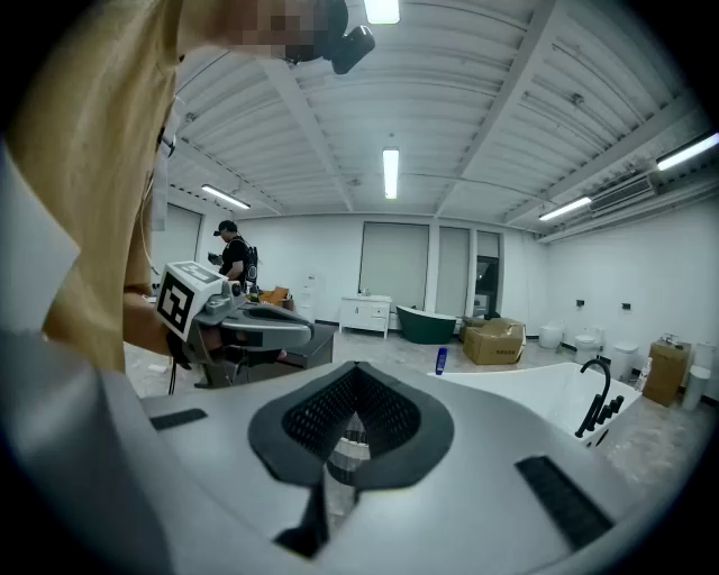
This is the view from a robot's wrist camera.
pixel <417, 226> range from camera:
378.7 cm
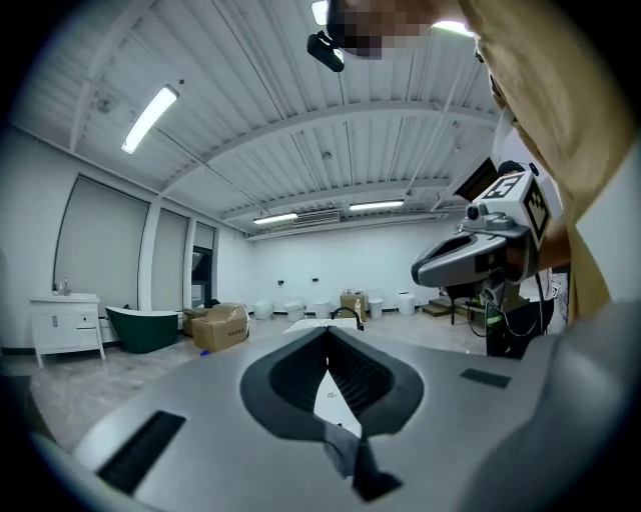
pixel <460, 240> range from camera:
15.0 cm
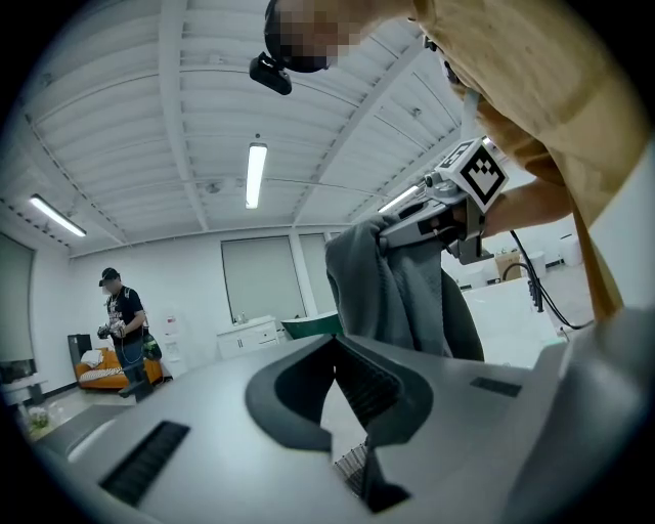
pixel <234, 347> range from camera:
207.8 cm
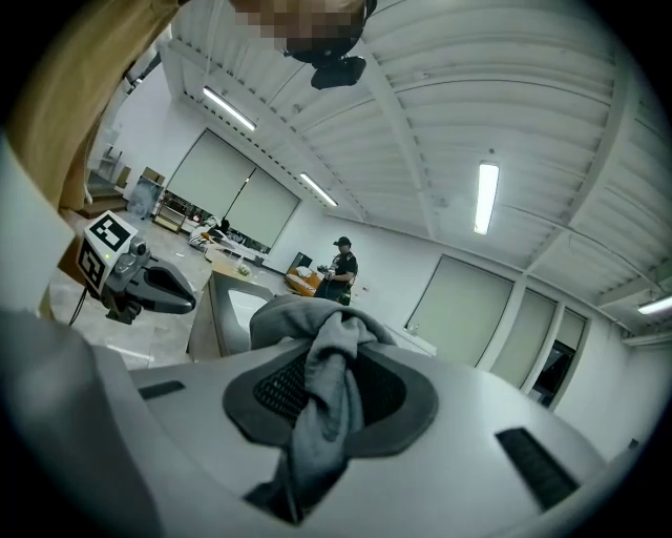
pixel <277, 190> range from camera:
458.2 cm
